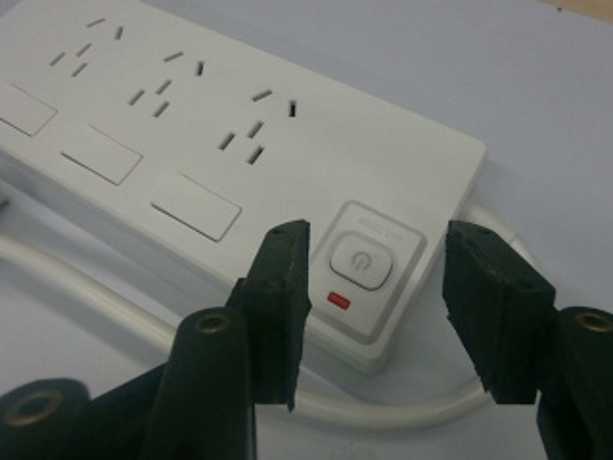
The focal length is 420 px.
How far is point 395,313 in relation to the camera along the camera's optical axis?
0.393ft

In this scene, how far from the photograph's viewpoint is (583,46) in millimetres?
182

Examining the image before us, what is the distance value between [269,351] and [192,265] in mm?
69

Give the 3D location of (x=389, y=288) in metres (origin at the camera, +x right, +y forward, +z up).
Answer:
(0.025, 0.121, -0.017)

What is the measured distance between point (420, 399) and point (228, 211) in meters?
0.087

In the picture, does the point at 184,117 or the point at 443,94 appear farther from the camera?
the point at 443,94

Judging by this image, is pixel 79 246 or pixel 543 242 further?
pixel 79 246

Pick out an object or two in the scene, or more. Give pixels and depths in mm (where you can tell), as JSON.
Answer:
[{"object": "smooth white round cable", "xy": [110, 309]}, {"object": "rounded square power button", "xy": [366, 259], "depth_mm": 125}]

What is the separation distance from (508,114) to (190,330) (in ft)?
0.529

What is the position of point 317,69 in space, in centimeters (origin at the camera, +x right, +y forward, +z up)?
(0.5, 19.5, 7.5)

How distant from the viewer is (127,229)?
5.77 inches

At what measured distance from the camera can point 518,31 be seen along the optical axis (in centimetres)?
19.1

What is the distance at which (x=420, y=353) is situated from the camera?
13.7 cm

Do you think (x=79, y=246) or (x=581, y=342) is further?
(x=79, y=246)

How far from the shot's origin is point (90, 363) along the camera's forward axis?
0.494ft

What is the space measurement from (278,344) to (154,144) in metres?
0.108

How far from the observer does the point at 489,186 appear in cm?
15.9

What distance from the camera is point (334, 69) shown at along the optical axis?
0.194 meters
